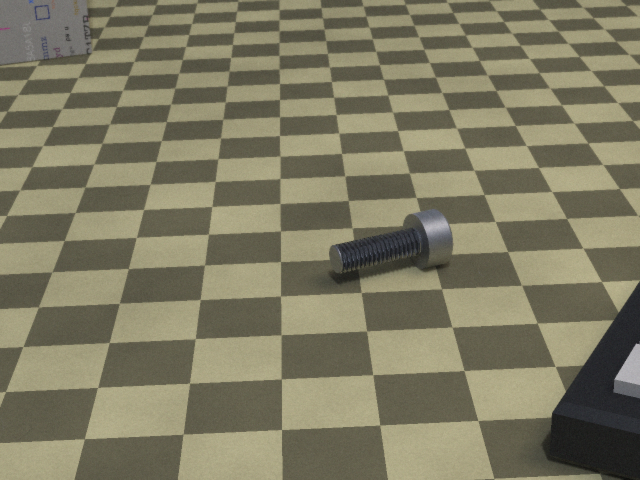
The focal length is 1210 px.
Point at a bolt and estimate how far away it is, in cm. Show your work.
Position in the image: (411, 242)
Edge pixels: (330, 261), (451, 233)
Apparent size = √((451 − 330)² + (261 − 233)²) = 124 px
Actual size ≈ 3.3 cm
Distance from the camera = focal length × actual size ÷ apparent size = 1210 × 3.3 ÷ 124 = 32.2 cm
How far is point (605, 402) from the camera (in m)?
0.240
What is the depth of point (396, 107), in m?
0.458
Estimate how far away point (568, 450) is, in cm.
24.2
